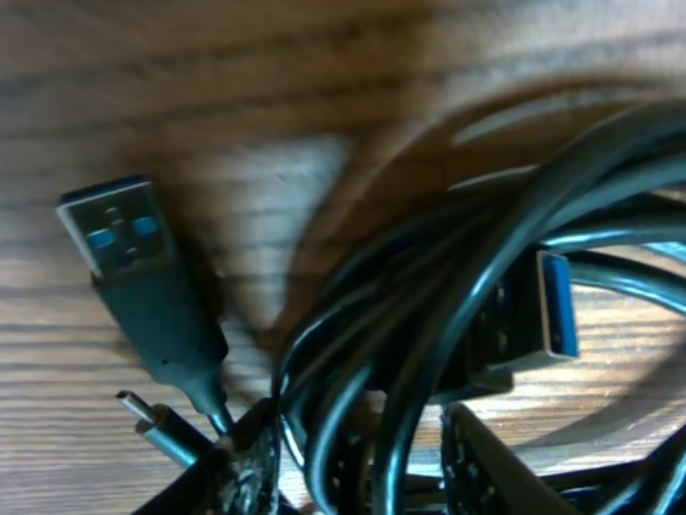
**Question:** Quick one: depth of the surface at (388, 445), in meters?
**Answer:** Close to 0.082 meters.

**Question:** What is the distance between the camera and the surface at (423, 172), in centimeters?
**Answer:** Roughly 7.1 centimeters from the viewpoint.

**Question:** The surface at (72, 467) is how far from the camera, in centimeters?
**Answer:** The camera is 12.9 centimeters from the surface at (72, 467).

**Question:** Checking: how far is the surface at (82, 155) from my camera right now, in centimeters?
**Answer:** Close to 6.9 centimeters.

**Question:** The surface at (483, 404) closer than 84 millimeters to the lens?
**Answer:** No

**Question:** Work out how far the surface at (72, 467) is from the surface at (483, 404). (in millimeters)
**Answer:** Roughly 112 millimeters.

